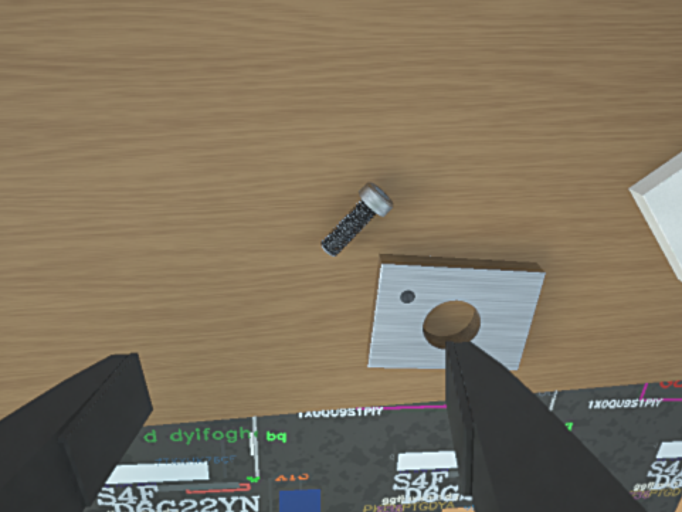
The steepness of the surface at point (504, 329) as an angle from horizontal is 0 deg.
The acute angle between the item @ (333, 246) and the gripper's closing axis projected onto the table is 44 deg.
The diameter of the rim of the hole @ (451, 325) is 1.1 inches.
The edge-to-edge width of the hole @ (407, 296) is 0.3 inches.
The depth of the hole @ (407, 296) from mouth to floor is 0.3 inches.
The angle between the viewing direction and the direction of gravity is 27 deg.
